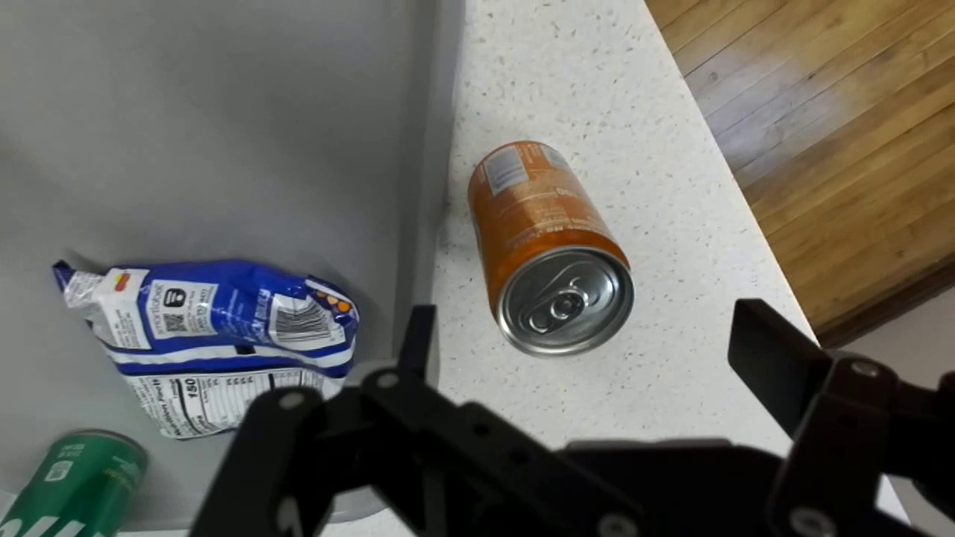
[request] If columns are counted from the image's right edge, is the green can located at x=79, y=481's column number minus the orange can located at x=556, y=245's negative or positive?
[reply] positive
[request] If this photo were cropped to just its left half, would most of the tray located at x=224, y=148 survive the crop?
[reply] yes
[request] Which half of a non-mirrored copy of this photo contains the blue snack bag located at x=239, y=314, left or right?
[reply] left
[request] If a scanner swept across the photo starting from its right edge, which would it reach first, the green can located at x=79, y=481 or the orange can located at x=556, y=245?
[reply] the orange can
